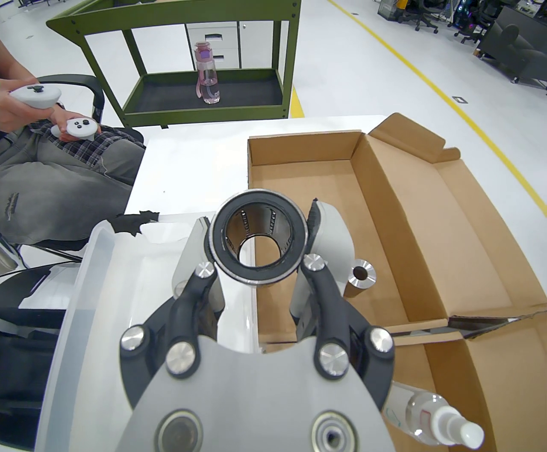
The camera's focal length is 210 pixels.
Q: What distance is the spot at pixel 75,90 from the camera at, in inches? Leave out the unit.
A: 70.2
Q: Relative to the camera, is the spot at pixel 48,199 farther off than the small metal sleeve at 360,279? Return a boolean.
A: True
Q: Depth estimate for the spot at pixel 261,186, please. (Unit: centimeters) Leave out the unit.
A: 38.9
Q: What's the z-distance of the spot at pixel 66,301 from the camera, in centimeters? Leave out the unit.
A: 50.6
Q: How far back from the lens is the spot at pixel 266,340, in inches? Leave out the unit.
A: 8.0
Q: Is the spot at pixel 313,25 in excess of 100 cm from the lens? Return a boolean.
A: True
